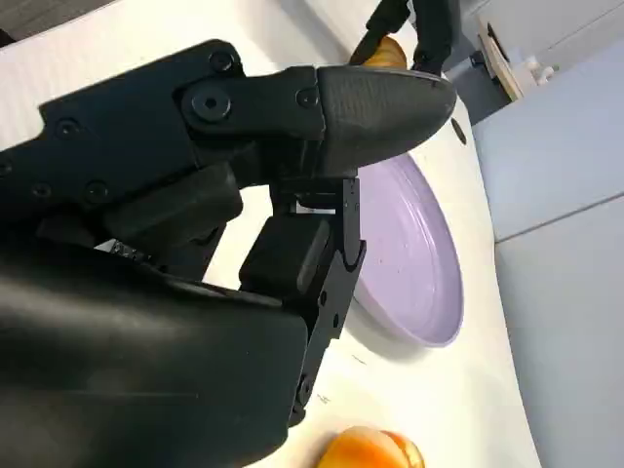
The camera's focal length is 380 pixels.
camera distance: the spot at (59, 183) less than the spot at (14, 140)? (Y/N) -> Y.
Please report the distance between the lens and the spot at (132, 140). -> 2.5 inches.
Could you estimate how far the spot at (232, 36) is from the camera? -> 10.8 inches.
